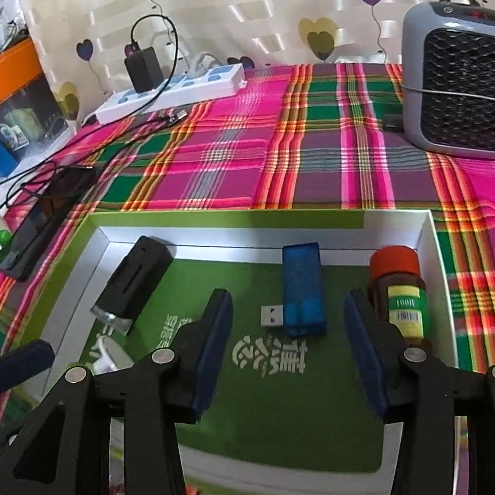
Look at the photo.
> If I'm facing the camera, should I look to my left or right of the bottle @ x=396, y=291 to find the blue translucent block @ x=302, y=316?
right
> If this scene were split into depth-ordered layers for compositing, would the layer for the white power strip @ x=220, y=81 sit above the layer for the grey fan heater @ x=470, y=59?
no
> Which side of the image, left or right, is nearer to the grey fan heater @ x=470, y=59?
right
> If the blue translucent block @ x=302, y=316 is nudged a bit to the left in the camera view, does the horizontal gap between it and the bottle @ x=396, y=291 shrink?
no
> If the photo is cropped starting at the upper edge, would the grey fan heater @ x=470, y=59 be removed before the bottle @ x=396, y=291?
yes
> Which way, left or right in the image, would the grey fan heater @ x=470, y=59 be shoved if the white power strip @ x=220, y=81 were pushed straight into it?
right
